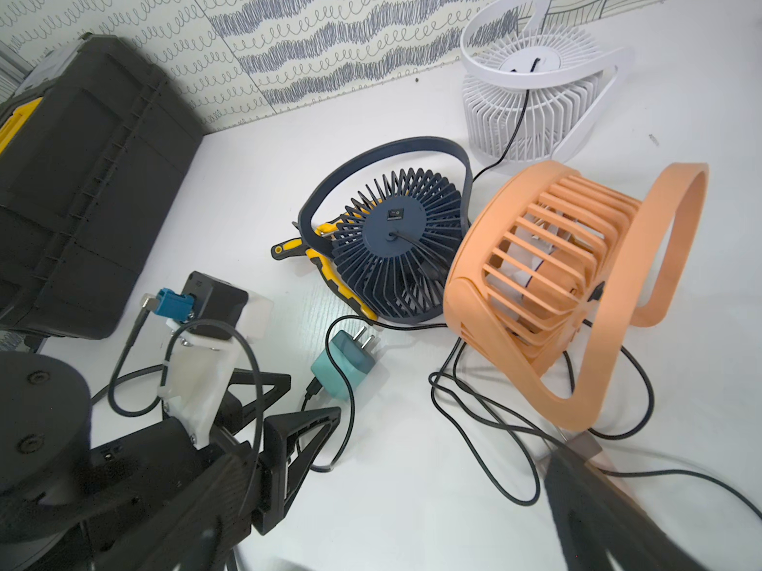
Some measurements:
If the teal plug adapter were mistakenly moved to exactly where the orange fan is, would it shift to the left or right?
Answer:
Right
If the frame were rotated by two half-turns, where would the orange fan sit relative to the teal plug adapter, right or left?
Answer:
Right
Using screen coordinates where y increases downward, is the dy needed to move a cursor from the orange fan to the teal plug adapter negative or positive?
Answer:
Positive
Rejecting the object shown higher in the frame, which of the orange fan or the teal plug adapter would be chosen?
Answer:
The teal plug adapter
